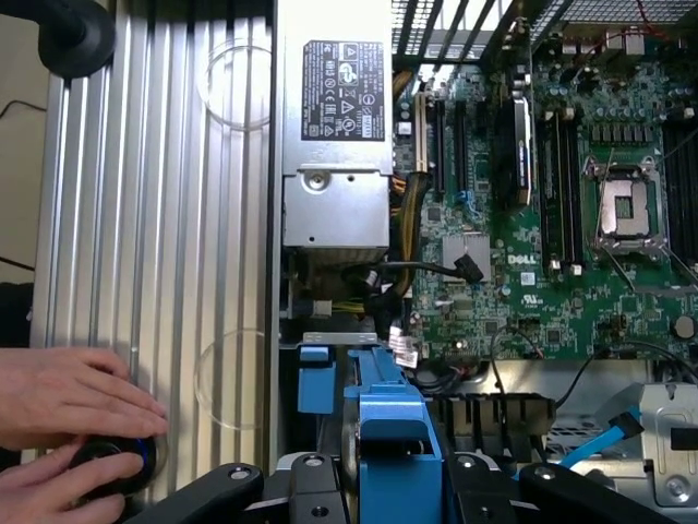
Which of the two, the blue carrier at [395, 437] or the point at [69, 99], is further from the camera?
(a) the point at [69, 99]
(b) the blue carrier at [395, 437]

(a)

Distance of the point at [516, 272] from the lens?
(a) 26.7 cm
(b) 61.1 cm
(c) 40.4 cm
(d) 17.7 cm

(c)

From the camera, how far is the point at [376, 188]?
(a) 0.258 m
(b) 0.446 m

(a)

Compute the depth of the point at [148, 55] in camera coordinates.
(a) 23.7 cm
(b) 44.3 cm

(b)

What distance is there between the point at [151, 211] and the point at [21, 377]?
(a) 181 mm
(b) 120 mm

(a)

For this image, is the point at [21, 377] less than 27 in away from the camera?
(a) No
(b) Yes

(b)

